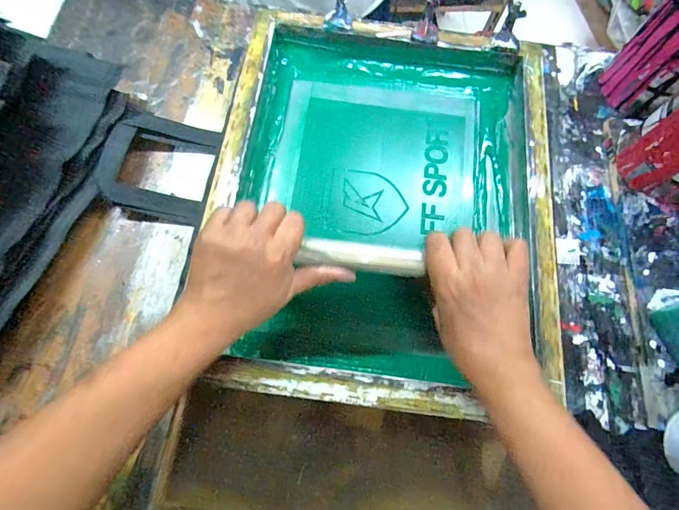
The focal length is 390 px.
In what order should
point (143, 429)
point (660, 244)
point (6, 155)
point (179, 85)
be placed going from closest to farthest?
point (143, 429) → point (6, 155) → point (660, 244) → point (179, 85)

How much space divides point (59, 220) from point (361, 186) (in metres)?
0.353

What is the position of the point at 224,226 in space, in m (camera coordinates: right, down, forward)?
(-0.097, -0.024, 0.332)

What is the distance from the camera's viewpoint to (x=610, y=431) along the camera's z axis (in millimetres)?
417

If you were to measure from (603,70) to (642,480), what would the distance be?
55.0cm

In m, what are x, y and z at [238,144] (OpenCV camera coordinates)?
(-0.123, -0.135, 0.475)

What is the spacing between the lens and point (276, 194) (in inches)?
19.58

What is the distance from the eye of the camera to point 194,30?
577mm

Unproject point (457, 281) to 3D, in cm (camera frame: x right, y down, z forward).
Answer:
(10.1, 2.3, 33.1)

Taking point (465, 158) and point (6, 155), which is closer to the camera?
point (6, 155)

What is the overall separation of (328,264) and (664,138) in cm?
42.0

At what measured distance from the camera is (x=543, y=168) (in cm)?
47.9

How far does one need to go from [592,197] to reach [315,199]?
368 mm

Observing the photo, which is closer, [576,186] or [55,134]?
[55,134]

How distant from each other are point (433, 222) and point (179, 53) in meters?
0.430

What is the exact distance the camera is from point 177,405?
41.3 cm

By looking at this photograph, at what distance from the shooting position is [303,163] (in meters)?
0.513

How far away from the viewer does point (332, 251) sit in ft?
1.167

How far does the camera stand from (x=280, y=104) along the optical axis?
52.8cm

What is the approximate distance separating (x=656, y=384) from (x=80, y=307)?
0.645 meters

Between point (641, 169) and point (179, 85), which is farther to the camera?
point (179, 85)

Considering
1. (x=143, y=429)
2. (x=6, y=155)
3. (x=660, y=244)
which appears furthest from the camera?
(x=660, y=244)

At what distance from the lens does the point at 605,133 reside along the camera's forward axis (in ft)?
1.788
